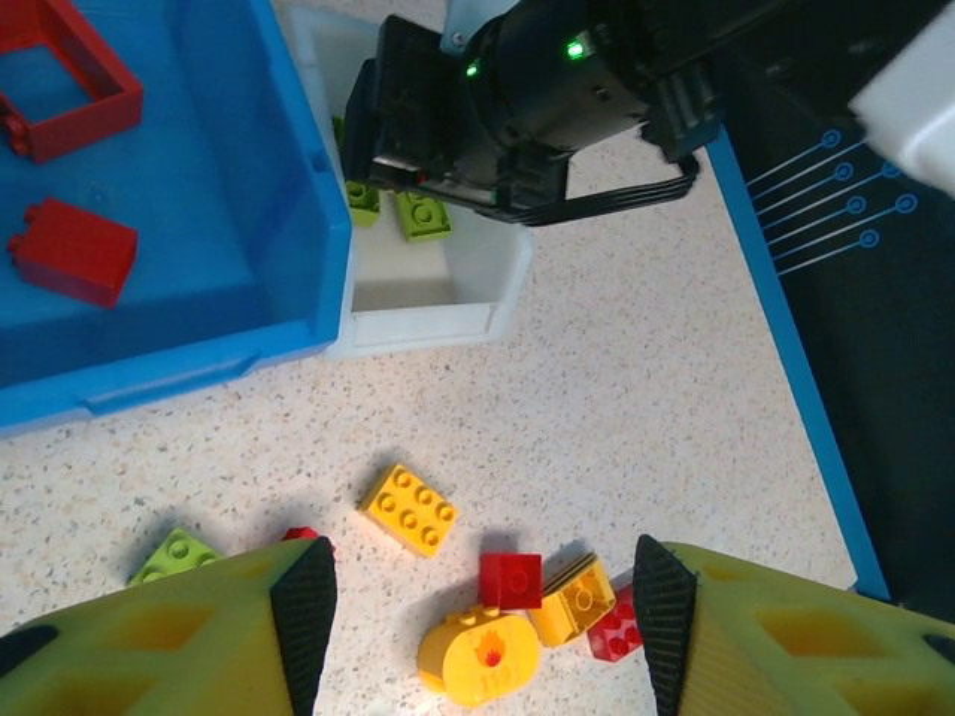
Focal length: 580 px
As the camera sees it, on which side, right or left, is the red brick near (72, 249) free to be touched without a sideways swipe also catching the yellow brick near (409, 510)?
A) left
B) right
A
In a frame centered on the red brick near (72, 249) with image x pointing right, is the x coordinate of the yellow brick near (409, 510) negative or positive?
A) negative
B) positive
B
